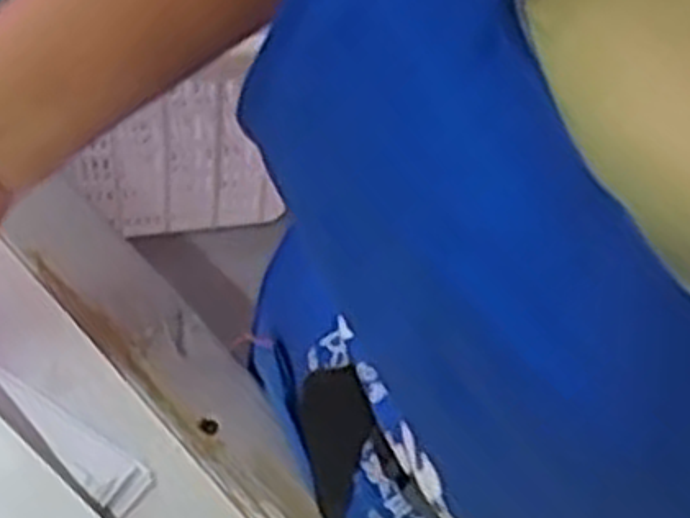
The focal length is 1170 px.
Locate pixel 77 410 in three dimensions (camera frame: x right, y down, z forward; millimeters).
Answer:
(-124, 71, 535)

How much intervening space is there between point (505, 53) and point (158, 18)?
28.7 centimetres

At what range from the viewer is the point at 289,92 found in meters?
0.27

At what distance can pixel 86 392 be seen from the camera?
21.50 inches

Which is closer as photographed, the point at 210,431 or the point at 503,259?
the point at 503,259

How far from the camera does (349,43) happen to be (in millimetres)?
242

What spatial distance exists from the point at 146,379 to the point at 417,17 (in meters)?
0.36

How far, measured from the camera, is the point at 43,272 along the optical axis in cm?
57.6

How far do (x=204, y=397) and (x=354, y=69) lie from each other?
0.33 metres

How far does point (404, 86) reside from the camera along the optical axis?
0.764 ft

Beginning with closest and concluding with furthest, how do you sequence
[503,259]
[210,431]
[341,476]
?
[503,259]
[341,476]
[210,431]

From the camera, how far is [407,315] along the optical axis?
0.827ft

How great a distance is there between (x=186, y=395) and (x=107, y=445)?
0.05 metres

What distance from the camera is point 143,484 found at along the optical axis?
1.688 ft

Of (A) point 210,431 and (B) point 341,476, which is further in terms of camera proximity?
(A) point 210,431

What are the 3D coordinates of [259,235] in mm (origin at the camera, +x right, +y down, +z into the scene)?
(-125, -35, 1715)

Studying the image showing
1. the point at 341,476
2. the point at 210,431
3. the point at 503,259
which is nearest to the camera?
the point at 503,259

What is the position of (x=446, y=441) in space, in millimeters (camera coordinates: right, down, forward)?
(22, 39, 257)

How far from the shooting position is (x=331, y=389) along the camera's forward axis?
0.40m

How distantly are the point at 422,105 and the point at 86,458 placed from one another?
32.9 centimetres

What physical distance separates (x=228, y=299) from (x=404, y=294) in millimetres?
1439

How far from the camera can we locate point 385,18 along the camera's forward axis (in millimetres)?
231
